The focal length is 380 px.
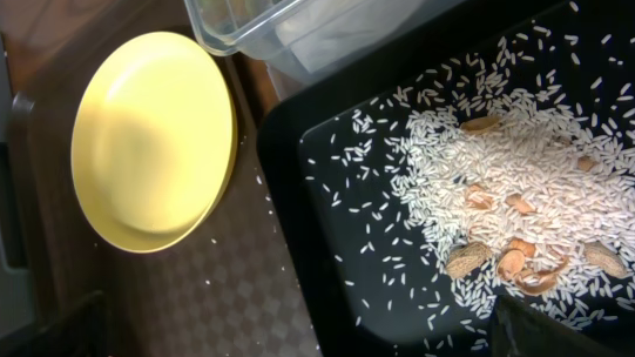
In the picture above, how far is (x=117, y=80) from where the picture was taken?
337 millimetres

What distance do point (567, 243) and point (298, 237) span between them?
0.150 m

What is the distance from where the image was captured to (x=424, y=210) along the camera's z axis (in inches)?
9.24

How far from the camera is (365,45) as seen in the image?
0.802 feet

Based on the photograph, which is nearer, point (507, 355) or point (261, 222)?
point (507, 355)

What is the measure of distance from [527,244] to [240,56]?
236mm

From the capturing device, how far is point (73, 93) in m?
0.380

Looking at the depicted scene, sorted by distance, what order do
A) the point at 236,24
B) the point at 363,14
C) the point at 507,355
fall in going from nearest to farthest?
the point at 507,355
the point at 236,24
the point at 363,14

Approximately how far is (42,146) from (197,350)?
28.5 centimetres

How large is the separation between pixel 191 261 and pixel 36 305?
0.203 metres

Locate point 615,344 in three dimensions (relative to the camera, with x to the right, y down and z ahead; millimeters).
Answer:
(146, 82, 192)

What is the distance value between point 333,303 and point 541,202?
13.4 centimetres

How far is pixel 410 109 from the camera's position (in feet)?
0.797

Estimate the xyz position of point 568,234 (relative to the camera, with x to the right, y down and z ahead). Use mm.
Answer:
(131, 29, 204)

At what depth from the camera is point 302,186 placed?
26.5cm

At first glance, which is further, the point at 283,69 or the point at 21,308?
the point at 21,308

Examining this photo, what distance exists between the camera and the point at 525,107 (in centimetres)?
21.7

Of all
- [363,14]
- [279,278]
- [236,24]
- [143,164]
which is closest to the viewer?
[236,24]

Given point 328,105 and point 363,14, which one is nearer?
point 363,14

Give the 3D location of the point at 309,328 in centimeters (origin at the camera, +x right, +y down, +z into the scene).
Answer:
(-0.6, 10.3, 25.9)

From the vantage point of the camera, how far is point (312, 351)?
0.844ft

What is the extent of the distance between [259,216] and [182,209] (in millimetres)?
73

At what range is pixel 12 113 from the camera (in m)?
0.409
